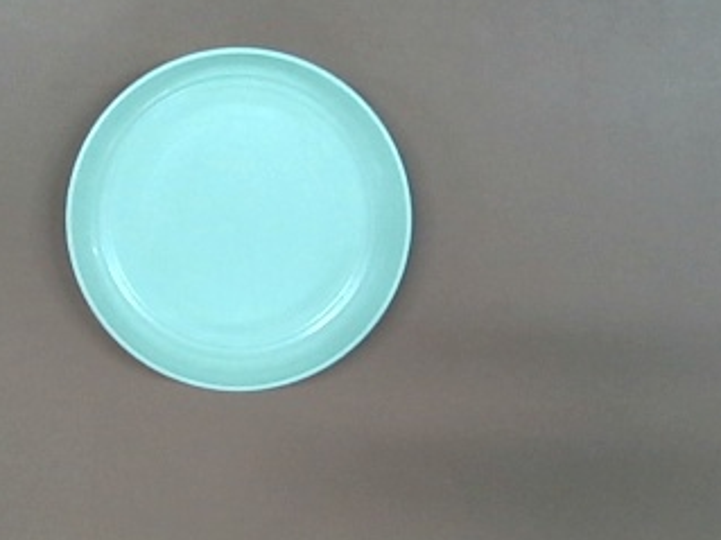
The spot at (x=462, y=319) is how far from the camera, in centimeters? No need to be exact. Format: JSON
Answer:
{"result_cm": 55}
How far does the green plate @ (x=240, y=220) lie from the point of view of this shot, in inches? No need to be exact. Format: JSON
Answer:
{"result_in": 20}
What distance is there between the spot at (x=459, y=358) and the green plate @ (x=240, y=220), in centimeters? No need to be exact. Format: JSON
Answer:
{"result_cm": 16}
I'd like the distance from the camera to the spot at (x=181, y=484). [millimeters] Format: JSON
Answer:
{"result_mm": 549}
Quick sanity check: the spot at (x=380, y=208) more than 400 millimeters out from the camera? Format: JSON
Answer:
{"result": true}
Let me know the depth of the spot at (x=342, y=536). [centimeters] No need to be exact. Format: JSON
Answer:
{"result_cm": 57}
